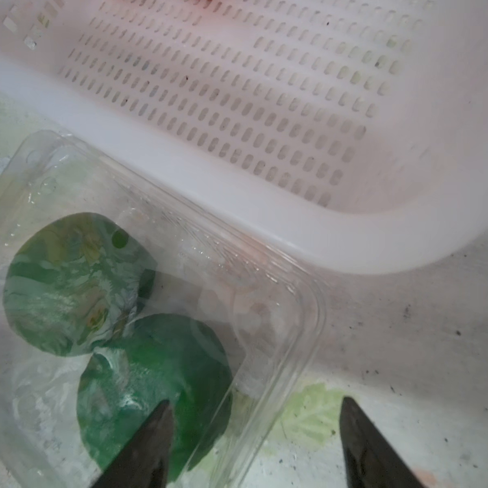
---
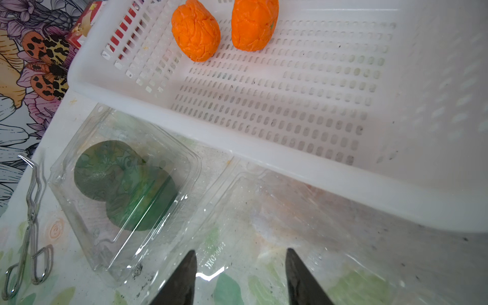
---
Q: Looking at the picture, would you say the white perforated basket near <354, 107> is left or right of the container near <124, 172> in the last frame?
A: right
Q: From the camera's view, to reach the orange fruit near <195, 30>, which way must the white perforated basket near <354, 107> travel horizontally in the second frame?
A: left
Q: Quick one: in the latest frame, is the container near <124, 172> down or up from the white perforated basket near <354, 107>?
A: down
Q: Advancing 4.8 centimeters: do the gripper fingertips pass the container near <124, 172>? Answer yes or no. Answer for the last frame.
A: no
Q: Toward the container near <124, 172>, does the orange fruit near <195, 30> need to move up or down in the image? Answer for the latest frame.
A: down
